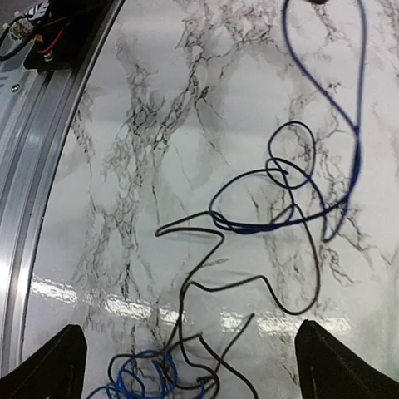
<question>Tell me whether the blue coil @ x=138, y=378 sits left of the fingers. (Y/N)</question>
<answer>Y</answer>
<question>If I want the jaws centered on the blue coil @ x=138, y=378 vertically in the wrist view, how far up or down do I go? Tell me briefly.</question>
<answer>Target offset 3.3 in down.</answer>
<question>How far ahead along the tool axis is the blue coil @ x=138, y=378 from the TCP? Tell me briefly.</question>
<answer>Roughly 1.1 in ahead of the tips.</answer>
